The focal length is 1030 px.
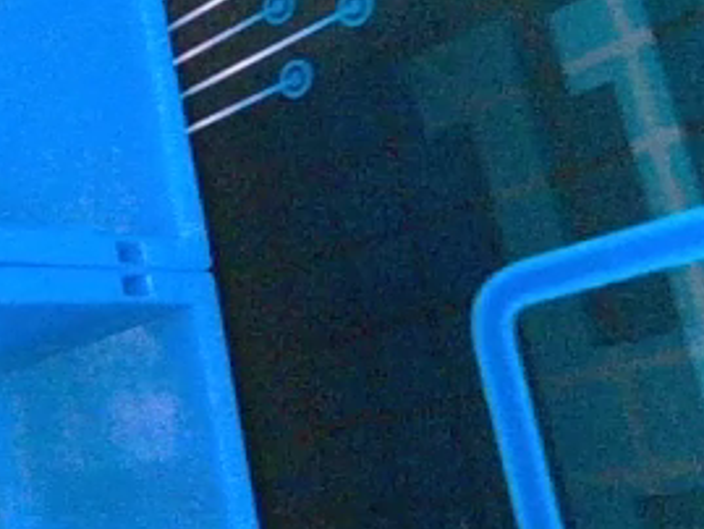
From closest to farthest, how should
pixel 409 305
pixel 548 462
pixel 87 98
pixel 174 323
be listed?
pixel 174 323 → pixel 87 98 → pixel 548 462 → pixel 409 305

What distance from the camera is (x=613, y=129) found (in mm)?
391

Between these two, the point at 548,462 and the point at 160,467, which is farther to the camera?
the point at 548,462

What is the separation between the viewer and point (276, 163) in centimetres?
48.2

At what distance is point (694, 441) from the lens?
14.75 inches

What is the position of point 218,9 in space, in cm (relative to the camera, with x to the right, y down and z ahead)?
(-6.7, -12.6, 50.2)

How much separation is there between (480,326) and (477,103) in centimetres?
8.9

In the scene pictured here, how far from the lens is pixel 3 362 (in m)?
0.37

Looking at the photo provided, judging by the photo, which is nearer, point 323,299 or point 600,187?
point 600,187

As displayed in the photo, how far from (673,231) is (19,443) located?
25.4 cm

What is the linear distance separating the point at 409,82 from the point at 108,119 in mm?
137

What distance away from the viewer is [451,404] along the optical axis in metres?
0.43

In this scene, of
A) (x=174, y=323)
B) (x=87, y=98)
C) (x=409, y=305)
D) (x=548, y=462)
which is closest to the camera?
(x=174, y=323)

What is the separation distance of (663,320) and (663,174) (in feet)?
0.17

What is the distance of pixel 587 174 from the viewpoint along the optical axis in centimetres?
39.7

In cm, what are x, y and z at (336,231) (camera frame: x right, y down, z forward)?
(-0.8, -1.5, 46.2)

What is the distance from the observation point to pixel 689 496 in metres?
0.38

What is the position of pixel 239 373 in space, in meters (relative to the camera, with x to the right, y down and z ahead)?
(-0.055, 0.052, 0.494)

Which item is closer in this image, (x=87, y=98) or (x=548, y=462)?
(x=87, y=98)

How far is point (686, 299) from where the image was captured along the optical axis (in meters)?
0.38

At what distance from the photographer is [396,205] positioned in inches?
17.47

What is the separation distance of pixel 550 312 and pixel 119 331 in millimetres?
164

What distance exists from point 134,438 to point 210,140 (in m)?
0.20
